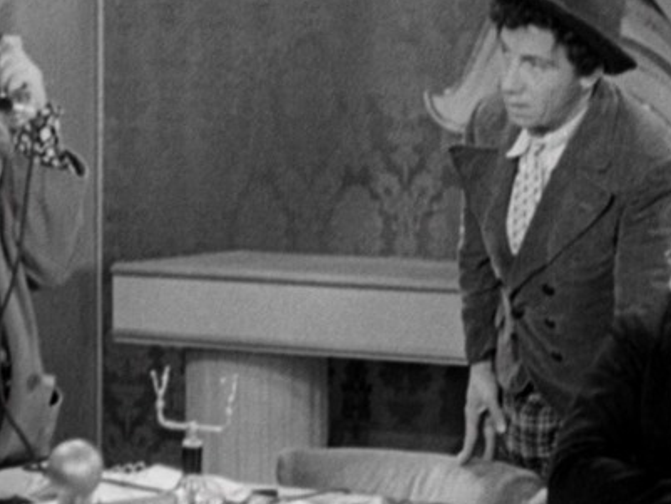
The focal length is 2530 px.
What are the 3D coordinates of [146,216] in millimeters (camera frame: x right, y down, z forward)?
(-453, -84, 6063)

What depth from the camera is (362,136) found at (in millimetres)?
5717

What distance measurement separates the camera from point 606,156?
4312mm

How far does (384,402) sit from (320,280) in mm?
527

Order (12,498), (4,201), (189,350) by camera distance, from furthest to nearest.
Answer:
(189,350) → (4,201) → (12,498)

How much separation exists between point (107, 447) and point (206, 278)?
2.93ft

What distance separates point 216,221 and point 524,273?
1665mm

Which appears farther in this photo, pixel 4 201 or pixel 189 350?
pixel 189 350

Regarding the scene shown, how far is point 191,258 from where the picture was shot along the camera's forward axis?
5656mm

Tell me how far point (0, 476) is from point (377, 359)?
1683mm

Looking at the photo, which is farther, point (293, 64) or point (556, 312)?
point (293, 64)

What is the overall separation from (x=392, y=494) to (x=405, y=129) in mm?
1830

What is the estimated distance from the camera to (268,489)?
365cm

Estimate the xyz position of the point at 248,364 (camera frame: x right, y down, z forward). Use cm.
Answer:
(-19, 24, 542)

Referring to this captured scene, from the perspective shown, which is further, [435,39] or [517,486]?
[435,39]

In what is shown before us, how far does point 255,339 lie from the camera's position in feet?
17.6

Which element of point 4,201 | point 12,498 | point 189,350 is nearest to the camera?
point 12,498

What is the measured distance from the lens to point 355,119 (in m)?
5.72

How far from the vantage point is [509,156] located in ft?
14.6

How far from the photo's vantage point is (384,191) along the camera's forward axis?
5701mm

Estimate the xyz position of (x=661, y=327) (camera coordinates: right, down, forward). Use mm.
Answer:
(468, 108, 3644)

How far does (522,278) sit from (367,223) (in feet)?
4.43

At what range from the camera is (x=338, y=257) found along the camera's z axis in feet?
18.9
